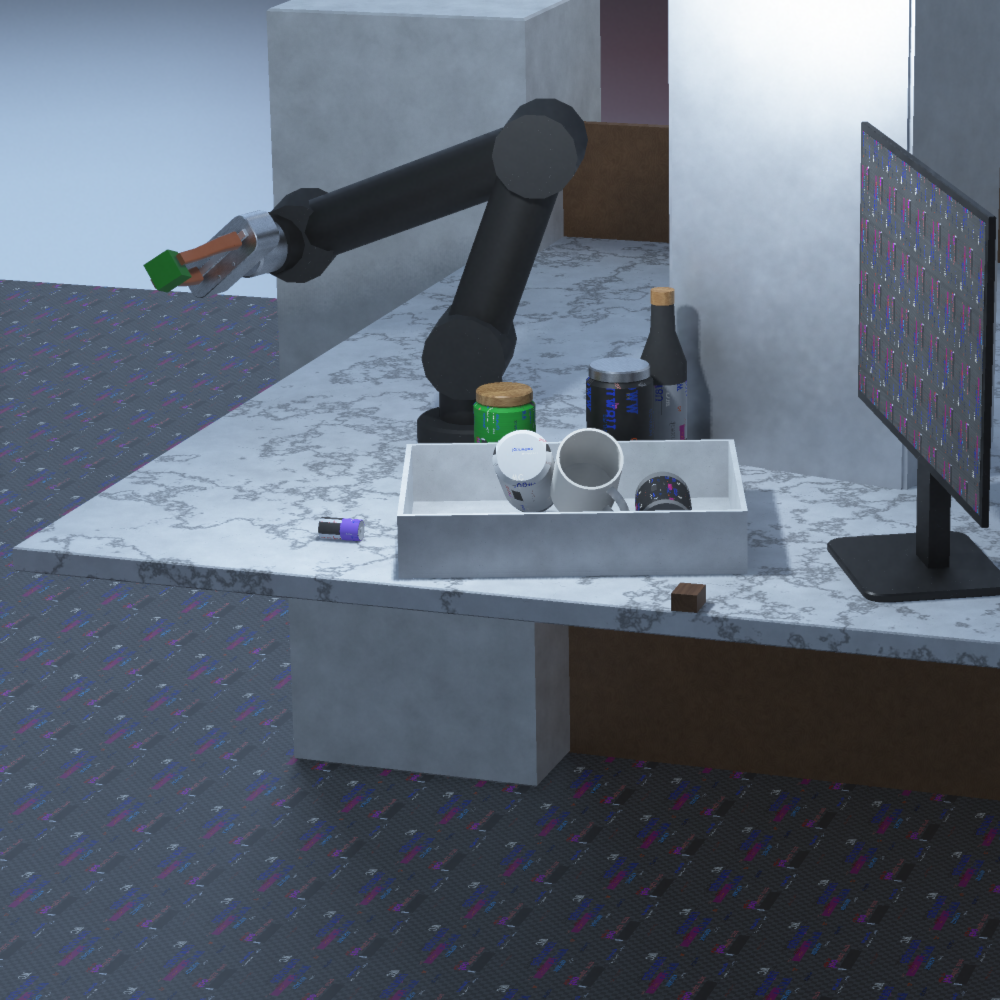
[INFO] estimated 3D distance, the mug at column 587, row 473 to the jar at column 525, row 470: 0.1 m.
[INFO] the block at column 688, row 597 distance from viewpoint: 3.8 m.
